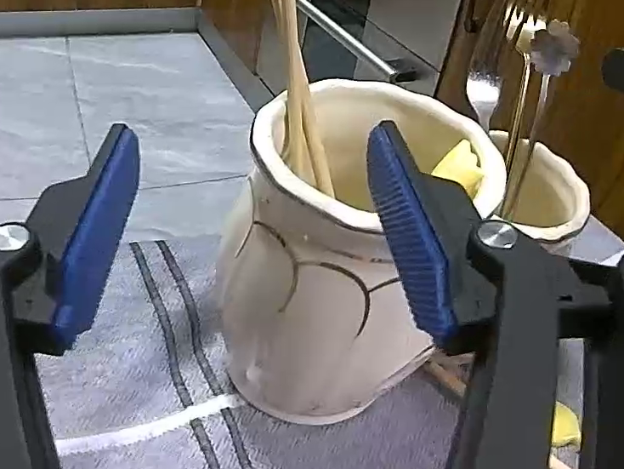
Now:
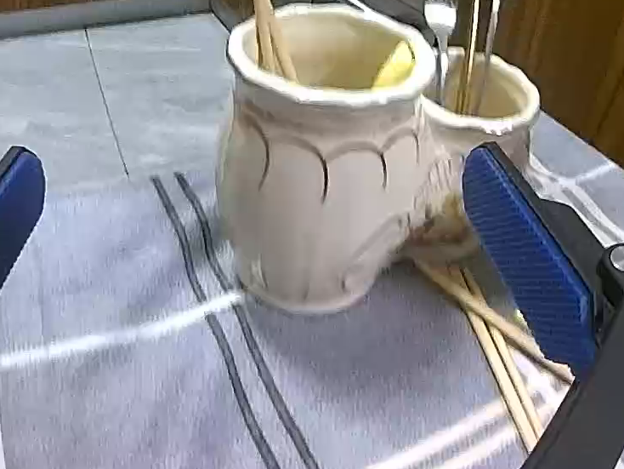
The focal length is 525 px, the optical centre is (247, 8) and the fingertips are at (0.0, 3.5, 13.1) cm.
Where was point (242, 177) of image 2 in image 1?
[258, 292]
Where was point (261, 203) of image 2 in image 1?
[279, 325]
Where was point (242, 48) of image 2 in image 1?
[270, 136]
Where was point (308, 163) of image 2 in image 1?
[345, 291]
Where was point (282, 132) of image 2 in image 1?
[317, 256]
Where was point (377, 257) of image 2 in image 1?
[400, 378]
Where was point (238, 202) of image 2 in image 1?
[247, 314]
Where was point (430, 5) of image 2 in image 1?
[473, 80]
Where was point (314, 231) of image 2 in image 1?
[341, 362]
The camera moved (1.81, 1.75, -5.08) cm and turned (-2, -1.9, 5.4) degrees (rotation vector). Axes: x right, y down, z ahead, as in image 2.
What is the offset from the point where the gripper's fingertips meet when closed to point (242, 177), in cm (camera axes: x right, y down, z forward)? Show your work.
In image 1: (258, 292)
Lens distortion: too large to triangulate
Depth by eye: about 20.2 cm
Right of the camera: about -0.2 cm
Down from the camera: about 6.7 cm
From the fingertips = (right, down, depth) - fingertips = (-0.2, 6.7, 20.2) - (0.0, 3.5, 13.1) = (-0.2, 3.2, 7.1) cm
Between the fingers? no
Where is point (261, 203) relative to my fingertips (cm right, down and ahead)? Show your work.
In image 1: (279, 325)
Lens distortion: too large to triangulate
Depth by eye: about 19.7 cm
Right of the camera: about 0.5 cm
Down from the camera: about 7.7 cm
From the fingertips = (right, down, depth) - fingertips = (0.5, 7.7, 19.7) - (0.0, 3.5, 13.1) = (0.5, 4.2, 6.6) cm
Between the fingers? no
